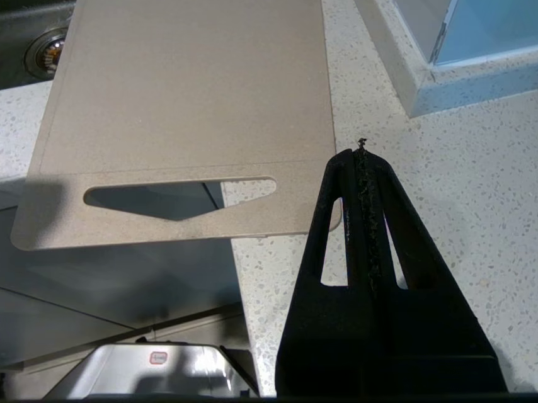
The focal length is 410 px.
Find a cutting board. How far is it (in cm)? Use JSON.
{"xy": [189, 101], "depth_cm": 36.8}
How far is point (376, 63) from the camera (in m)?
0.392
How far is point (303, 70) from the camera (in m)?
0.385
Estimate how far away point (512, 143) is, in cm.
35.3
